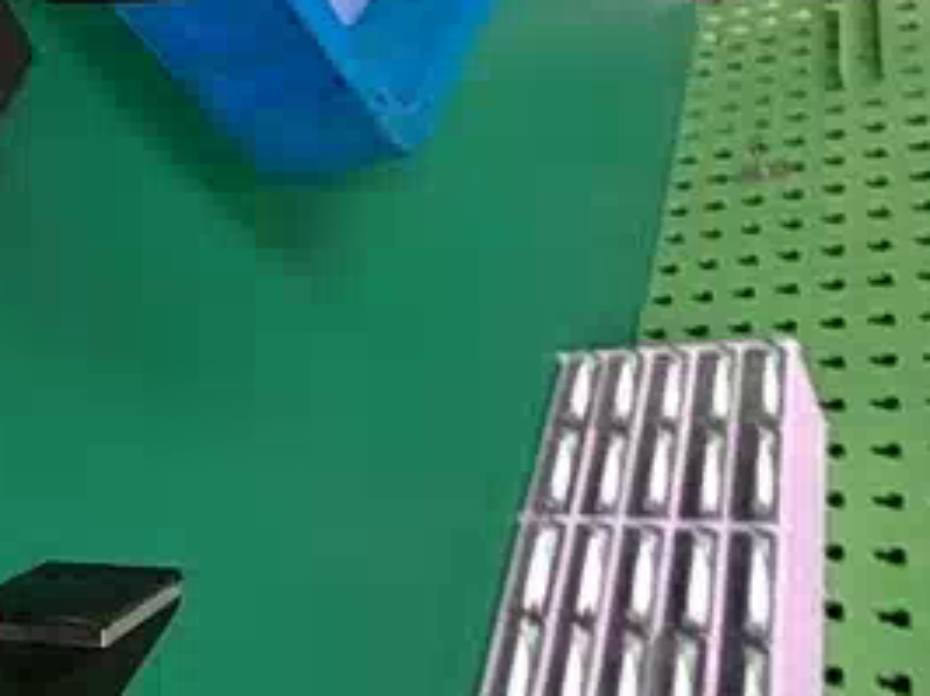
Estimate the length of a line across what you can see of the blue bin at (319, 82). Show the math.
Real size ~ 20.3 cm
Edges: (124, 15), (487, 15)
Apparent size = 487 - 124 = 363 px
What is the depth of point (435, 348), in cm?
56.4
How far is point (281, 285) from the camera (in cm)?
43.9
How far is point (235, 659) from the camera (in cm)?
38.3
